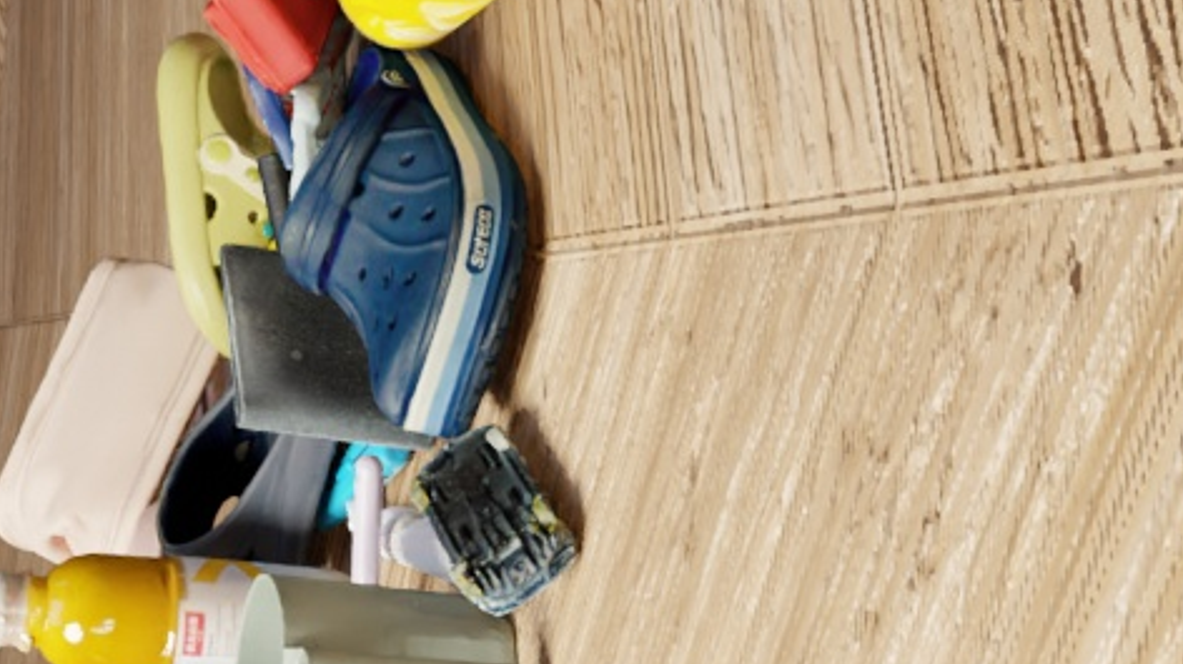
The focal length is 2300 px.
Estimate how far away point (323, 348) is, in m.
1.099
